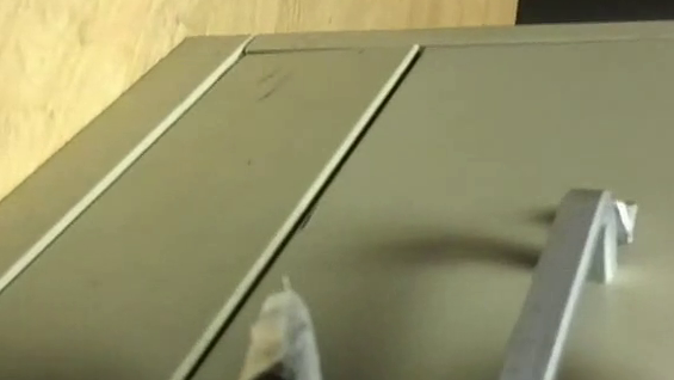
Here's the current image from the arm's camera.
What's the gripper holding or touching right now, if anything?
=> Nothing that I can see
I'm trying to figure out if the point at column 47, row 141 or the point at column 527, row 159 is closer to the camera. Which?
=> the point at column 527, row 159
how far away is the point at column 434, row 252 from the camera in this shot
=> 24.8 cm
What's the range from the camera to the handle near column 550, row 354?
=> 16.2 cm
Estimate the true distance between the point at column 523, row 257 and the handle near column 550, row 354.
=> 7.6 cm
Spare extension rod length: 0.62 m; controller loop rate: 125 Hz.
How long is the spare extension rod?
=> The spare extension rod is 0.62 m long.
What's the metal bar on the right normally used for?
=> Pulling a door or drawer open
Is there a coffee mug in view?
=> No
